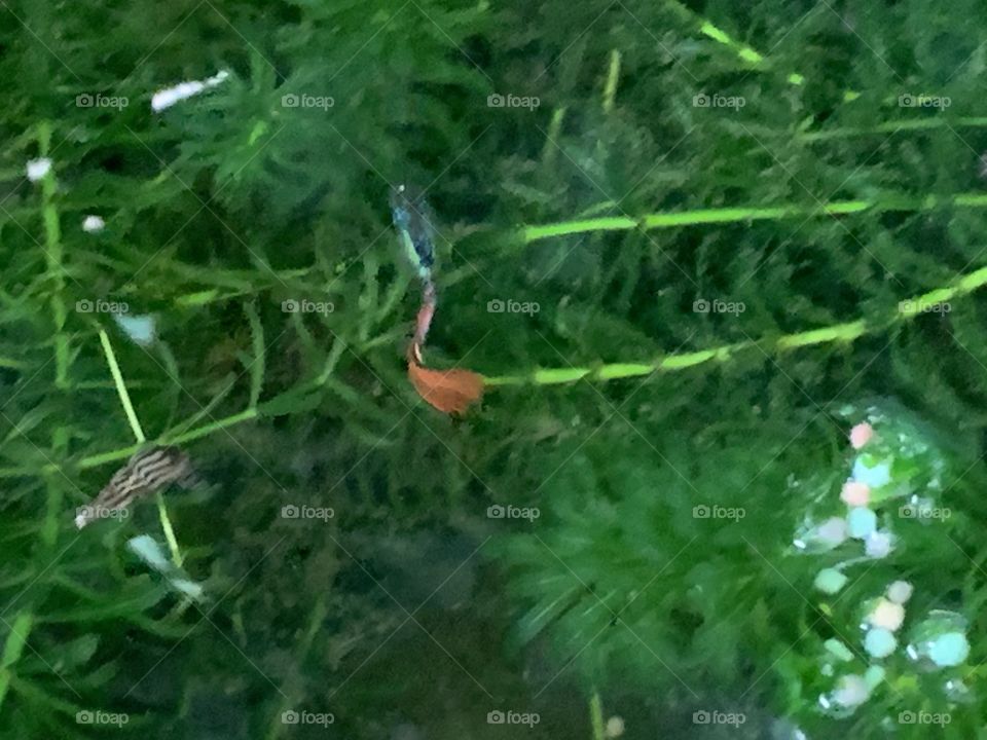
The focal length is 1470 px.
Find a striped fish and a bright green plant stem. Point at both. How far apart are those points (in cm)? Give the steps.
Striped fish: at (139, 482), depth ≈ 22.9 cm
Bright green plant stem: at (55, 259), depth ≈ 23.1 cm
Difference in the image plane ≈ 3.7 cm
Depth difference = 23.1 − 22.9 = 0.2 cm
Straight-line distance = √(difference in the image plane² + depth difference²) = √(3.7² + 0.2²) = 3.7 cm
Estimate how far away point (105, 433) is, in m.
0.231
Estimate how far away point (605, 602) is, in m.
0.223
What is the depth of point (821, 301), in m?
0.228
